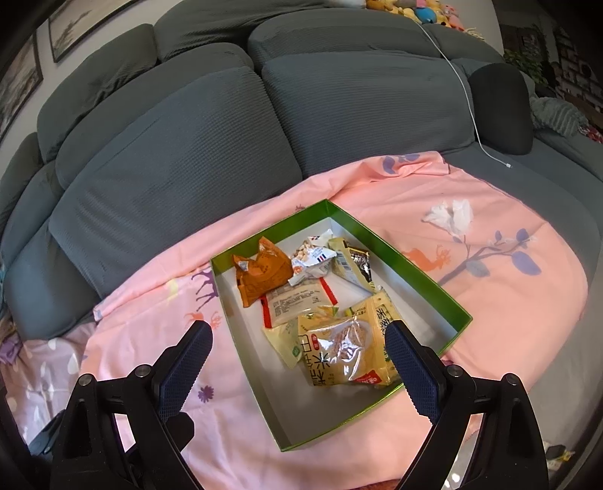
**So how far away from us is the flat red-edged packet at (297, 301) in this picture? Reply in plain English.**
In this image, the depth of the flat red-edged packet at (297, 301) is roughly 290mm.

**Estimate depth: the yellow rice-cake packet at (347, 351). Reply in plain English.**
Seen from the camera, the yellow rice-cake packet at (347, 351) lies at a depth of 189mm.

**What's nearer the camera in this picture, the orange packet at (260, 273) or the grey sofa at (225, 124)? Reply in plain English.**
Of the orange packet at (260, 273) and the grey sofa at (225, 124), the camera is closer to the orange packet.

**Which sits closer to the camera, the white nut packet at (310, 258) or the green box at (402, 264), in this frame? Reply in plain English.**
In this photo, of the white nut packet at (310, 258) and the green box at (402, 264), the one closer to the camera is the green box.

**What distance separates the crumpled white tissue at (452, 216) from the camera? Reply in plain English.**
Relative to the camera, the crumpled white tissue at (452, 216) sits at a depth of 320mm.

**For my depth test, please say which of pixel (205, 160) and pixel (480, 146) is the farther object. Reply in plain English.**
Checking pixel (205, 160) against pixel (480, 146), the farther from the camera turns out to be pixel (480, 146).

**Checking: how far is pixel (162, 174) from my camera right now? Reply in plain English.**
The distance between the camera and pixel (162, 174) comes out to 391mm.

